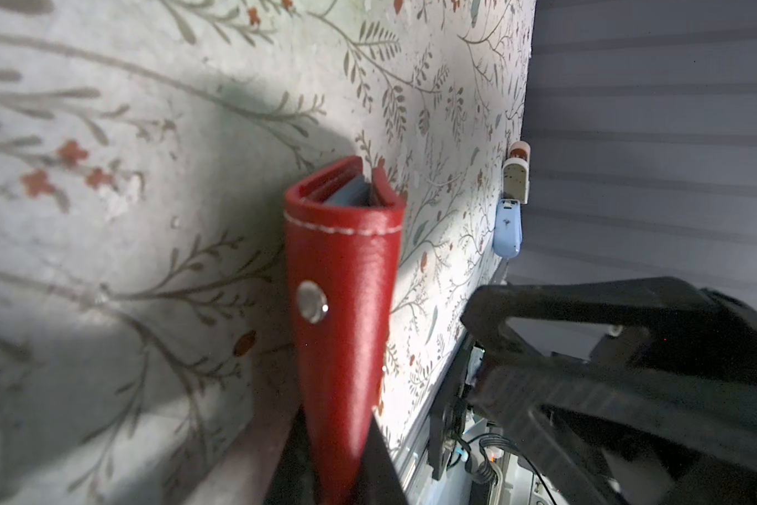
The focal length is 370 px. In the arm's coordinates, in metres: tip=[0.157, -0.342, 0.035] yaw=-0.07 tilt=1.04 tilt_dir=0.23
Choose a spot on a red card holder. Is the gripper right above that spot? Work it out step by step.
Red card holder: pixel (341, 241)
Where the gripper would land: (261, 395)
Gap right in the image ≈ -0.018 m (measured in the arm's xy plane; from this camera angle, the point appears right of the landing spot)
Gap up in the image ≈ 0.052 m
Image right, in the arm's axes = (cos(yaw), sin(yaw)) = (cos(-0.07), sin(-0.07)) = (0.998, -0.070)
Image up, in the arm's axes = (-sin(yaw), cos(yaw)) = (0.070, 0.998)
Move = gap right · image right + gap up · image up = -0.018 · (0.998, -0.070) + 0.052 · (0.070, 0.998) = (-0.014, 0.053) m
New position = tip + move = (0.157, -0.342) + (-0.014, 0.053) = (0.143, -0.289) m
Distance to move = √((-0.014)² + 0.053²) = 0.055 m
Lined up (within 0.02 m)? 0.055 ≥ 0.02, so no
